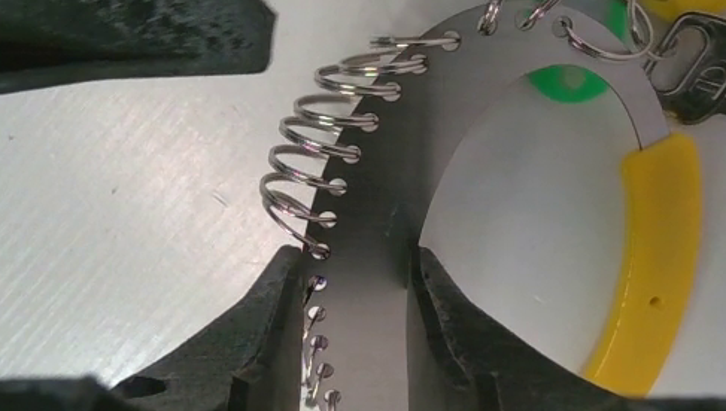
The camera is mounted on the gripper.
1. What's the range from the camera to the spot at pixel x=610, y=64? (Unit: inches)
About 5.5 inches.
2. Judging from the image, how far is the spot at pixel x=297, y=91 from the spot at pixel x=154, y=58? (Unit: inches)
About 2.7 inches.
3. Estimate the distance between the camera and the yellow strip at pixel x=655, y=255. (Unit: inches)
About 6.0 inches.
4. Less than 4.1 inches from the camera: is that where the spot at pixel x=255, y=274 is? Reply YES or NO.
NO.
5. How far is the spot at pixel x=647, y=314 from the yellow strip at pixel x=655, y=255? (Unit: inches)
About 0.6 inches.
6. Work out how far the spot at pixel x=297, y=91 is from the camera's viewpoint. (Unit: inches)
About 6.7 inches.
